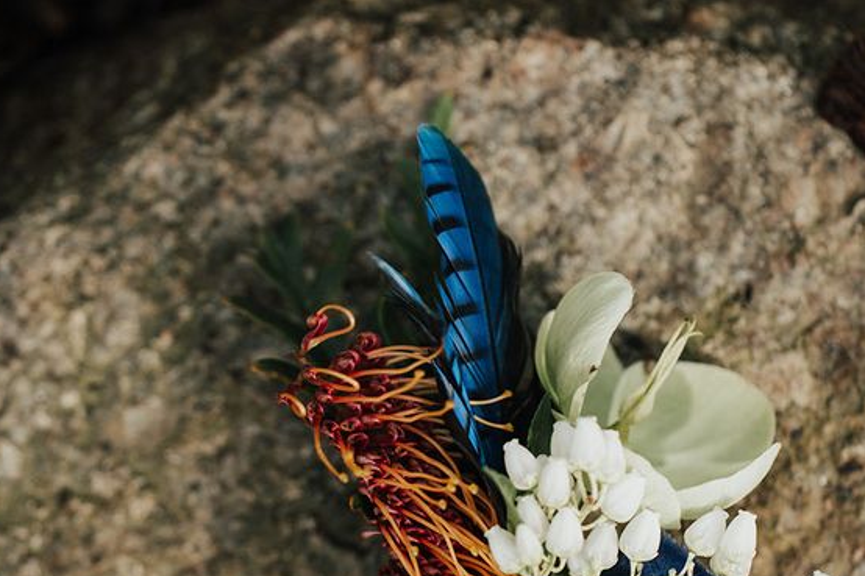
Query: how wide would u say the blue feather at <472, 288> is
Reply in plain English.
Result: Edge to edge, the blue feather at <472, 288> spans 1.1 cm.
